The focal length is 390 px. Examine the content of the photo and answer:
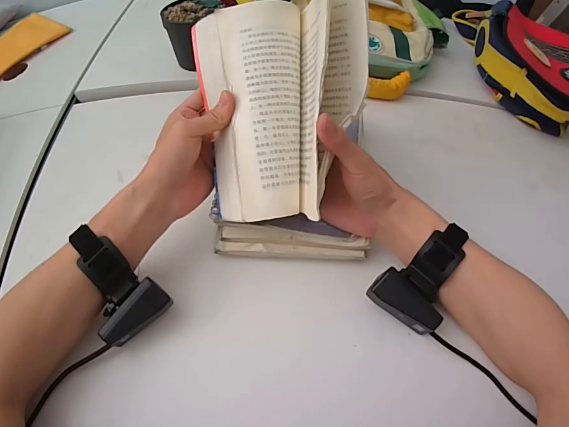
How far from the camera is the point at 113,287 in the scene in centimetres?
31.1

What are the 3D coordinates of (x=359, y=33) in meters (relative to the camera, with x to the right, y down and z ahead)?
(0.060, -0.154, 0.303)

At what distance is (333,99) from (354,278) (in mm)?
171

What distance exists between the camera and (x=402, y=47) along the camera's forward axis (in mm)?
594

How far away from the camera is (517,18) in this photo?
0.562 metres

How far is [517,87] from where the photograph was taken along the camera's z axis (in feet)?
1.727

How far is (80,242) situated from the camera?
30.2 centimetres

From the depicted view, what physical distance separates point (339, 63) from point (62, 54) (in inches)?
22.67

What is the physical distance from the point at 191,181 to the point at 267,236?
9.0 cm

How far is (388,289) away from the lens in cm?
33.2

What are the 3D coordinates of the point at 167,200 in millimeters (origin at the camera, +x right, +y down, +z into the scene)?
(-103, -13, 334)

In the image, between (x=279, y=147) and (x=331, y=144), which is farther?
(x=279, y=147)

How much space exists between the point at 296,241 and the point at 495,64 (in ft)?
1.527

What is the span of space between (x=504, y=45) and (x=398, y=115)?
0.233 m

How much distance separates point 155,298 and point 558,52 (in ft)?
2.524

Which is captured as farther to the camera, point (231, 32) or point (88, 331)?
point (231, 32)

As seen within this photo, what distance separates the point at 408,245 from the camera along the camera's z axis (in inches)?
13.43

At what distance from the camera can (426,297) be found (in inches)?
13.04

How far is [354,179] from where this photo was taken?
1.059ft

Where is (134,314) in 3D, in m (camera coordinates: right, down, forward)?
(-0.131, 0.084, 0.313)

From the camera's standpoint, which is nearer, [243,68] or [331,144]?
[331,144]
